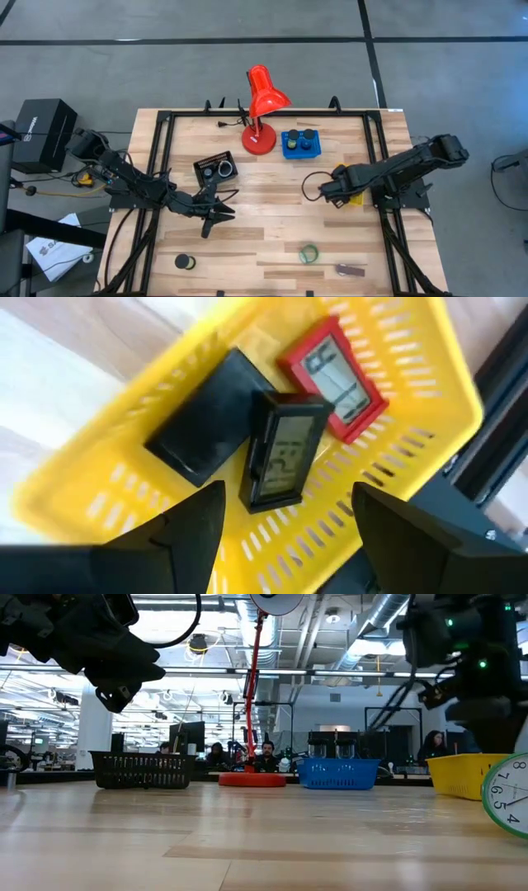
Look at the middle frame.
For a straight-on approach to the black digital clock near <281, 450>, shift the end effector 2 millimeters to the left and 9 millimeters up.
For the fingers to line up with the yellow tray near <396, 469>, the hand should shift 59 millimeters to the right.
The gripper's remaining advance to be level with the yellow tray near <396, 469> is 32 millimeters.
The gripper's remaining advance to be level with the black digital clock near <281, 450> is 25 millimeters.
